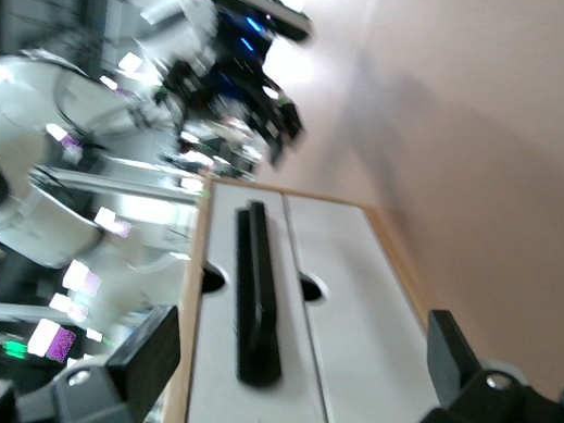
distance from fingertips to the handle at (258,313)? Say it as you would aloud.
Answer: Eleven centimetres.
